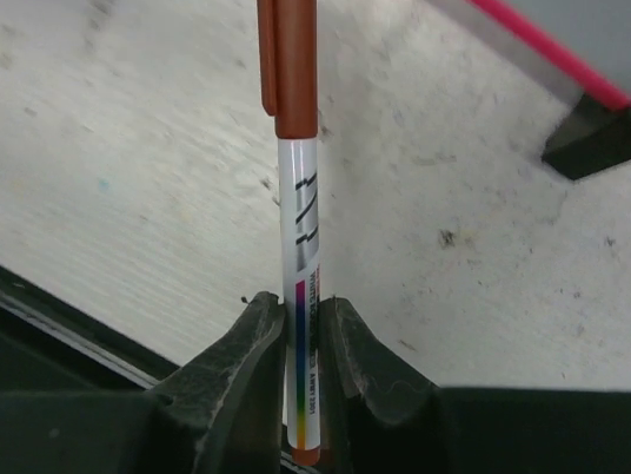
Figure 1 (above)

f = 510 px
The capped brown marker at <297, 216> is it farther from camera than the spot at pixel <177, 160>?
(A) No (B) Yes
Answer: A
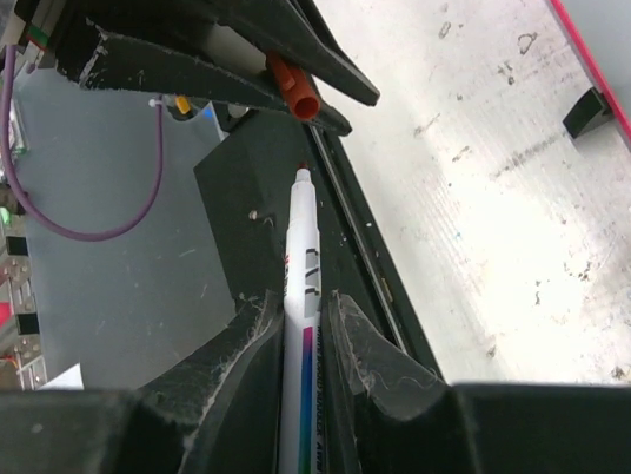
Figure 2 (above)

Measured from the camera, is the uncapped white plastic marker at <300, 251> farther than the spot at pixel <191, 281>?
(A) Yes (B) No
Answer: B
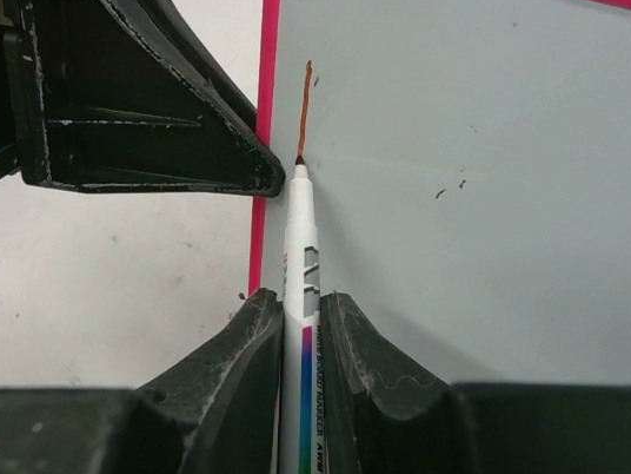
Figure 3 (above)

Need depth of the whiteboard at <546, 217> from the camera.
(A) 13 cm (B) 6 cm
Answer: A
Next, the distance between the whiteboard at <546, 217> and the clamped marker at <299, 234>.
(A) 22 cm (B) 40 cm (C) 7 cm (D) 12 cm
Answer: C
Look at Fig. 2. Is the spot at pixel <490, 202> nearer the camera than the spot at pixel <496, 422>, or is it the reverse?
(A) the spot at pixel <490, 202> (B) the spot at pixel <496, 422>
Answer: B
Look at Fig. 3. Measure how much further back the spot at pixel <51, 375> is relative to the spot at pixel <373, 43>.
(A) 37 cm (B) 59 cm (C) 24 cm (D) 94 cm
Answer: C
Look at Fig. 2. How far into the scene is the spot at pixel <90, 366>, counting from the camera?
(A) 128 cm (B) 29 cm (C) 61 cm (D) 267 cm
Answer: C
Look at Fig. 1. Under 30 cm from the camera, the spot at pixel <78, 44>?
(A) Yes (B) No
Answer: A
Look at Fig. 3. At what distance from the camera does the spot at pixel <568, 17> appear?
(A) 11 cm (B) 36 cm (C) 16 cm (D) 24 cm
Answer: A
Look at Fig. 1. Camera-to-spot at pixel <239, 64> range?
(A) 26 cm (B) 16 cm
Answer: B
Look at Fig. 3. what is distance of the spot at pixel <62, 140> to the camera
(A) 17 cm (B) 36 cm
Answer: A
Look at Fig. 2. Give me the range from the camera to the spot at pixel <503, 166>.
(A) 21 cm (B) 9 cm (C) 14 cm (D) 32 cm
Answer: D
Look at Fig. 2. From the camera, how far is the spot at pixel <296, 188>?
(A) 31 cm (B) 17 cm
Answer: B
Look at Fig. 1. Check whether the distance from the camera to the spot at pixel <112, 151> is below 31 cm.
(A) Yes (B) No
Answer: A
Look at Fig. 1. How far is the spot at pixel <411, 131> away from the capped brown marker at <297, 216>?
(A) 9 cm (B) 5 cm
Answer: B
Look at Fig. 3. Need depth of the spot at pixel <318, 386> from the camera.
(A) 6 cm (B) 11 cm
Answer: B
